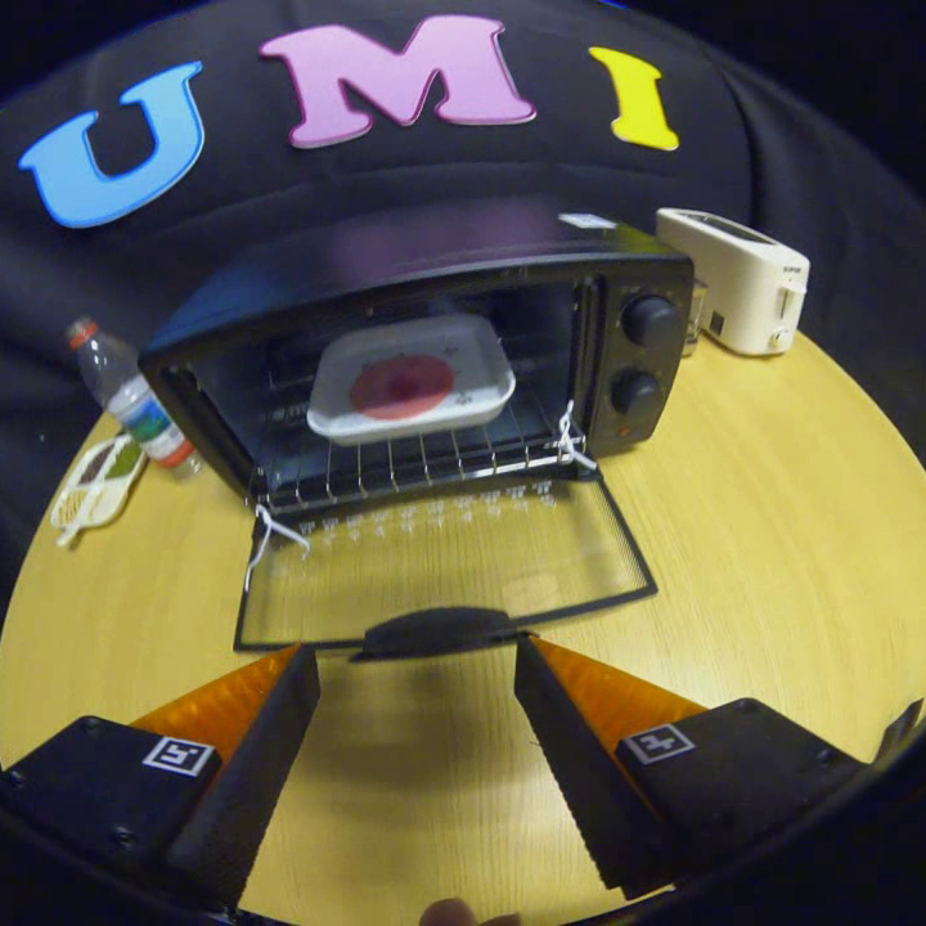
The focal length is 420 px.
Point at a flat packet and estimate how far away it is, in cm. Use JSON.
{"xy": [98, 489], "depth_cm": 42.8}
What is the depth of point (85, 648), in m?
0.28
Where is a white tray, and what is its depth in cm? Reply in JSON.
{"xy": [468, 409], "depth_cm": 28.5}
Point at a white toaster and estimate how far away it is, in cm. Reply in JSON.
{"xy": [738, 279], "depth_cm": 31.5}
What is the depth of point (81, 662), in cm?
26.4
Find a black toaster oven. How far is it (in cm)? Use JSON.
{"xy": [430, 360], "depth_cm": 33.6}
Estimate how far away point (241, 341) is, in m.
0.20
